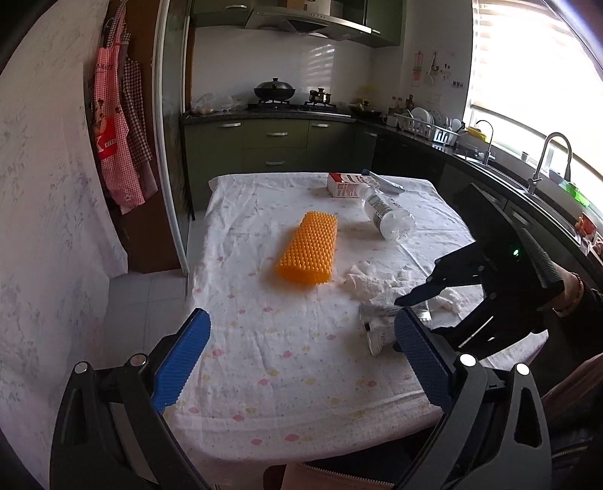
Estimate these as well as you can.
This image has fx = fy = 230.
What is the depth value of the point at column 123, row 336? about 0.81 m
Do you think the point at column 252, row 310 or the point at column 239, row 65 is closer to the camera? the point at column 252, row 310
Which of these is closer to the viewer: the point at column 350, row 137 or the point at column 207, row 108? the point at column 207, row 108
